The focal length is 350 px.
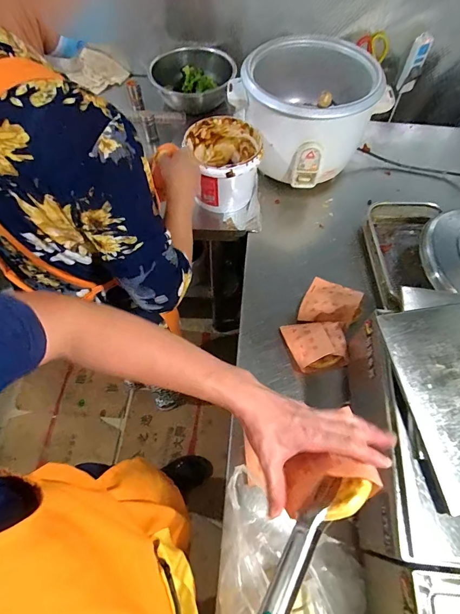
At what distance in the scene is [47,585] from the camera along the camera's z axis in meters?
0.226

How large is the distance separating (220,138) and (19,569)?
0.894 m

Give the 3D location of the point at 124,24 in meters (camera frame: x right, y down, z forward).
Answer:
(-0.312, -0.838, 1.035)

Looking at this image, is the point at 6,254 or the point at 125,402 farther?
the point at 125,402

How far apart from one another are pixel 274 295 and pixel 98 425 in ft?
3.219

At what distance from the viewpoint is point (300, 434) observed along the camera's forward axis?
40.9 cm

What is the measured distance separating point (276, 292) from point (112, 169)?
48.9 centimetres

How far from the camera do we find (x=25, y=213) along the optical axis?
0.400 meters

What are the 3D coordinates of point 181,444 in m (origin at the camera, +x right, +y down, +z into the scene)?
(-0.188, 0.533, 1.359)

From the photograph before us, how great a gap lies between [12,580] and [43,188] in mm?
349

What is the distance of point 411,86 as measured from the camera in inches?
41.50

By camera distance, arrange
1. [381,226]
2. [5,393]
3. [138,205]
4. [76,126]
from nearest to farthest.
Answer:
[76,126] < [138,205] < [381,226] < [5,393]

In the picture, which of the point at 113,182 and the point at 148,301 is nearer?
the point at 113,182

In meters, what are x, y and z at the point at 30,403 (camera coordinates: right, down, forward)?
(-0.788, 0.382, 1.381)

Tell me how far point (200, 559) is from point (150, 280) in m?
1.109

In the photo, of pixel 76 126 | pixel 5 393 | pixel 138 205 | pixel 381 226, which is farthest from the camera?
pixel 5 393

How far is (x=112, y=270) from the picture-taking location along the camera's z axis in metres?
0.481

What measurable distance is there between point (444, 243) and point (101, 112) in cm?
72.5

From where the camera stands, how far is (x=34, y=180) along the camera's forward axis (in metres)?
0.377

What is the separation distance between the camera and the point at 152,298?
0.520 meters

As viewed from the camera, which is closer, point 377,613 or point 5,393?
point 377,613

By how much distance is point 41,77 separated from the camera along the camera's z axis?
0.351 m

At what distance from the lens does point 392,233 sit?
85.7cm
